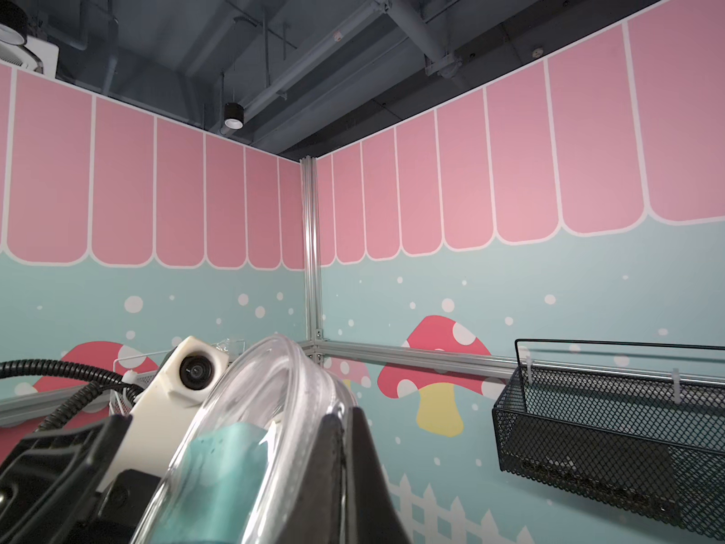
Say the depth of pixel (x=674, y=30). 18.2 inches
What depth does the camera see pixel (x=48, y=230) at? 18.4 inches
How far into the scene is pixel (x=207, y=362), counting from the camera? 7.2 inches
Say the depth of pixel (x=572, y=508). 20.9 inches
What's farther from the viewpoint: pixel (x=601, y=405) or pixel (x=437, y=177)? Pixel (x=437, y=177)
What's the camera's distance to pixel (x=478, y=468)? 24.6 inches
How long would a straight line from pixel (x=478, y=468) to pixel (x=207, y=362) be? 24.6 inches
